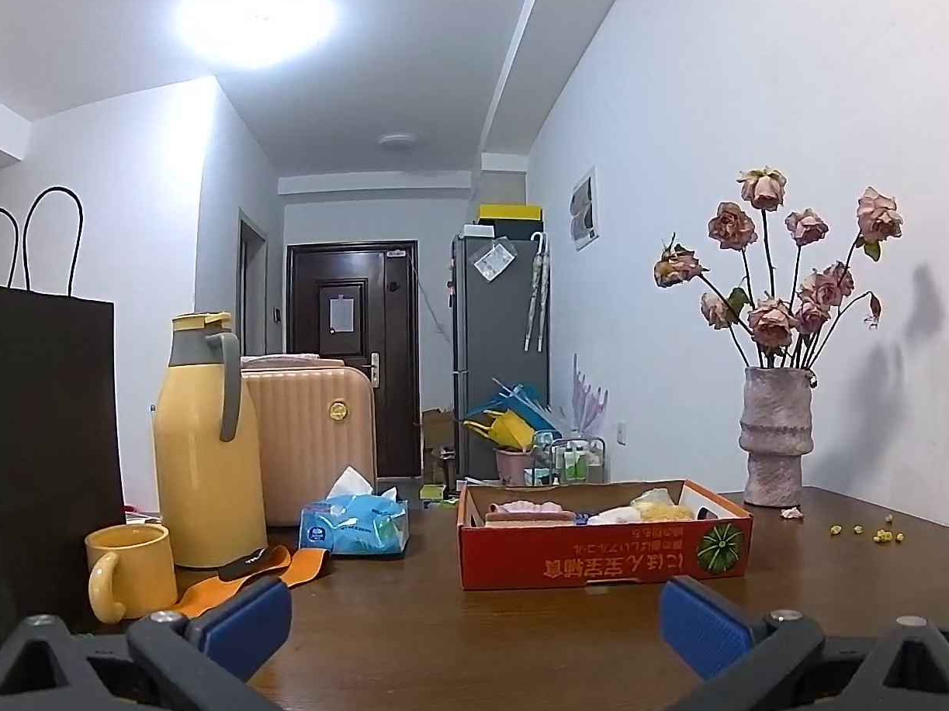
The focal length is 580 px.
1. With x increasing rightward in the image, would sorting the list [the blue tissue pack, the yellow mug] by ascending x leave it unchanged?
no
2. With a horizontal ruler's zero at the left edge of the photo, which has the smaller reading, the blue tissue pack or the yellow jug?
the yellow jug
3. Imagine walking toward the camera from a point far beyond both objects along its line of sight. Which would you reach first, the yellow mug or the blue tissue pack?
the blue tissue pack
